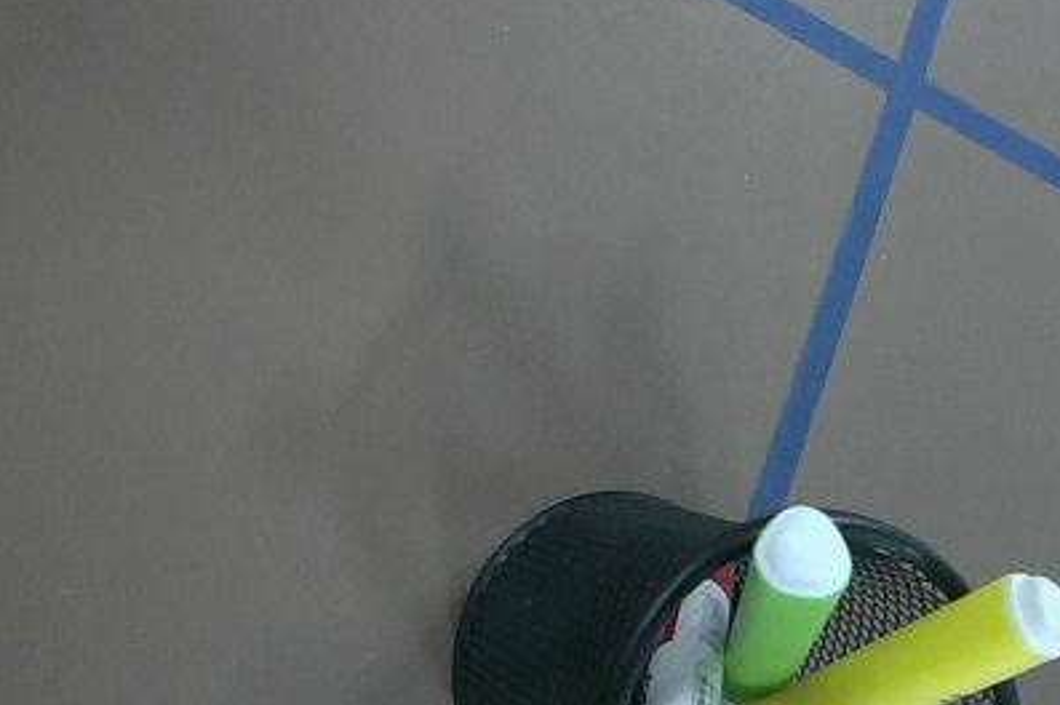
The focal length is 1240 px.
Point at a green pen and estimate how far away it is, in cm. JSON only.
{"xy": [799, 562], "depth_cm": 22.0}
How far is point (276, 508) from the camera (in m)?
0.289
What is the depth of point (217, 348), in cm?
28.9
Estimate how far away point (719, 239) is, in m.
0.340
